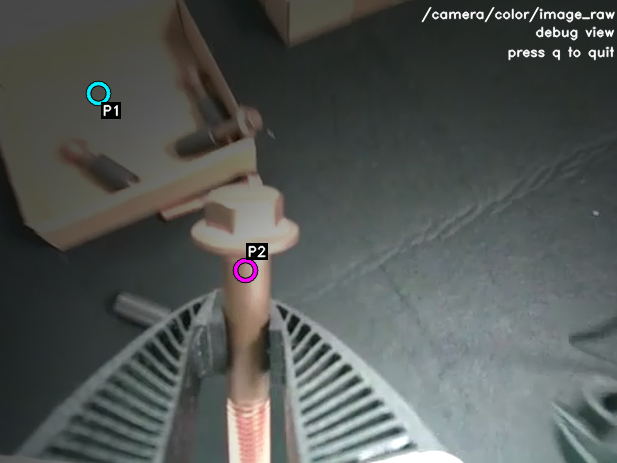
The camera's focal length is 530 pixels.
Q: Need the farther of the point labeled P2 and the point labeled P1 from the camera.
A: point labeled P1
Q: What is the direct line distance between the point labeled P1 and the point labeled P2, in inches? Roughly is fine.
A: 14
